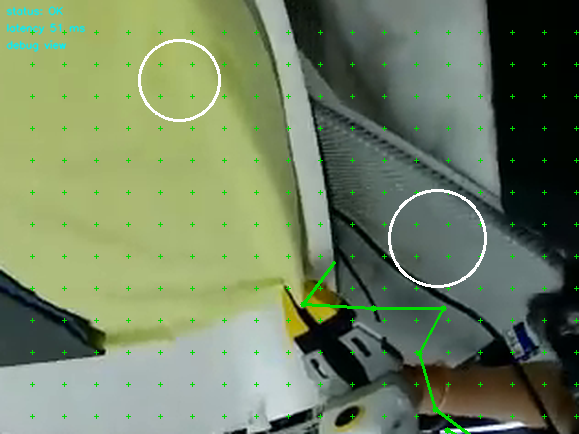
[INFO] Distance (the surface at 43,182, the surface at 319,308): 25 centimetres.
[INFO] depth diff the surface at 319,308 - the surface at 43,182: 18 centimetres.
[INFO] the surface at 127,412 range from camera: 69 centimetres.
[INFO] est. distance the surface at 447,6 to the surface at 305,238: 19 centimetres.
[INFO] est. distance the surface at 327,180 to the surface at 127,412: 69 centimetres.
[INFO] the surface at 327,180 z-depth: 28 centimetres.
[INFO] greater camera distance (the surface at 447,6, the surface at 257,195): The surface at 257,195.
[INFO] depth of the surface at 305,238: 30 centimetres.
